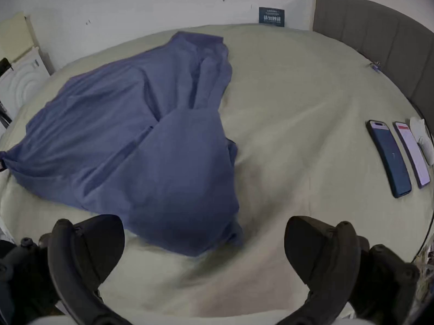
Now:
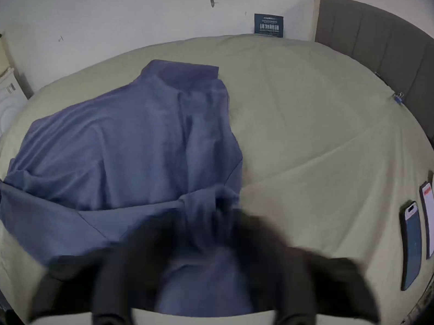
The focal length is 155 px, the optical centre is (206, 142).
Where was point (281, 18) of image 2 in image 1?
[282, 11]
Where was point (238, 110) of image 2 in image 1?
[234, 57]
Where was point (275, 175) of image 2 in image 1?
[252, 79]
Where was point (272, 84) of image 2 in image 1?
[260, 48]
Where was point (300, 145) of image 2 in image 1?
[271, 71]
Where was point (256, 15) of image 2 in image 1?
[261, 9]
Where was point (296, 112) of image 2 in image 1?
[273, 59]
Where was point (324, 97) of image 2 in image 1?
[299, 56]
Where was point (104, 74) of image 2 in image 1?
[132, 47]
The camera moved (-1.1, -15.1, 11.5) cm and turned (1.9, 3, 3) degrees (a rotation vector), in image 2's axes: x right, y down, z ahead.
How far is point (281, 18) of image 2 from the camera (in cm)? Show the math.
In image 1: (282, 11)
Lens distortion: too large to triangulate
Depth ≈ 61.9 cm
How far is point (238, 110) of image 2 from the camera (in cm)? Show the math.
In image 1: (234, 57)
Lens distortion: too large to triangulate
Depth ≈ 23.9 cm
